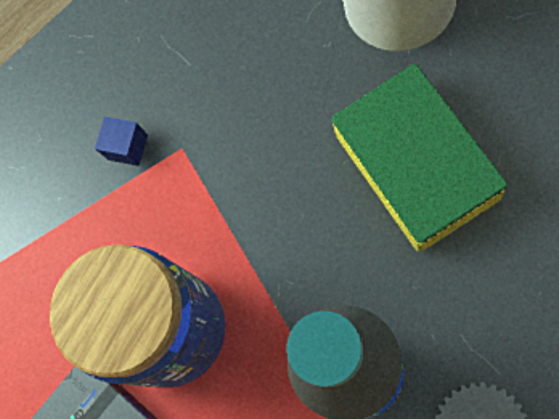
Operator: what is distance of the bottle at pixel (336,360) to the camera
Give it in cm.
Robot: It's about 29.5 cm away.
Operator: Depth to the sponge at pixel (418,158), please. Give it in cm.
Robot: 51.6 cm, roughly.
Operator: Does the spot at pixel (331,317) lie farther from the camera than the spot at pixel (360,24)? Return a boolean.
Robot: False
Operator: Range to the cube at pixel (121,142) (cm)?
Robot: 56.7 cm, roughly.
